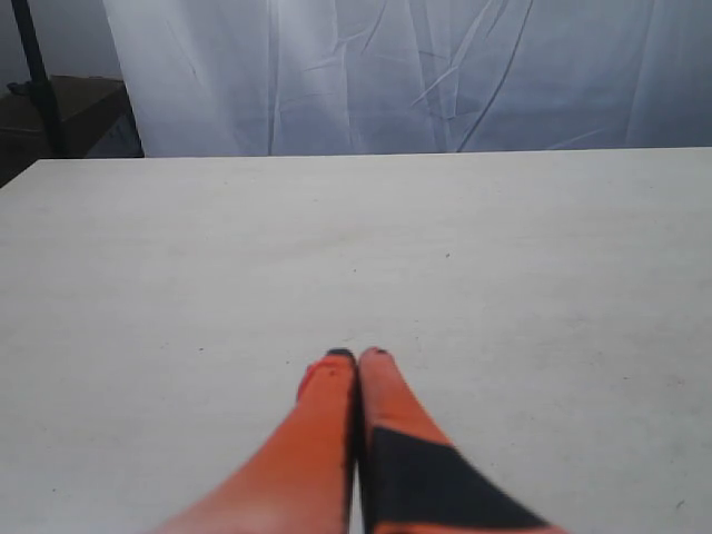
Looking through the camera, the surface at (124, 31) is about 71 cm away.
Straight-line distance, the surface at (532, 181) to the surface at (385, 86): 27 cm.
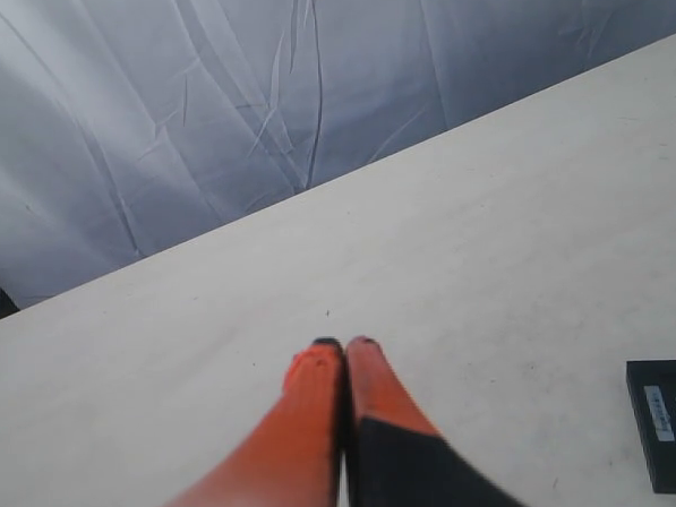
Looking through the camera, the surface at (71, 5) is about 64 cm away.
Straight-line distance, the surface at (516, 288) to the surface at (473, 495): 47 cm.
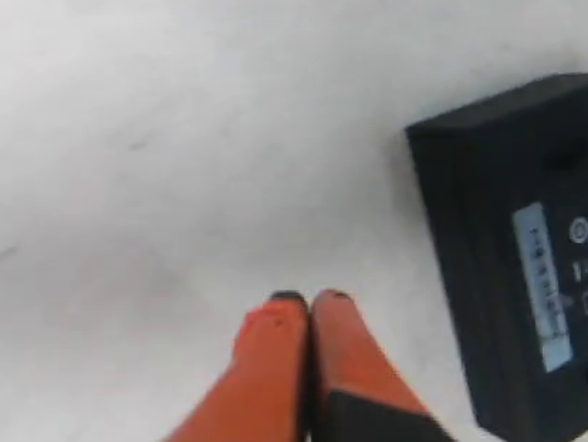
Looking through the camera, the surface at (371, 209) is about 17 cm away.
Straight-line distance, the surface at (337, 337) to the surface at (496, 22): 11 cm.
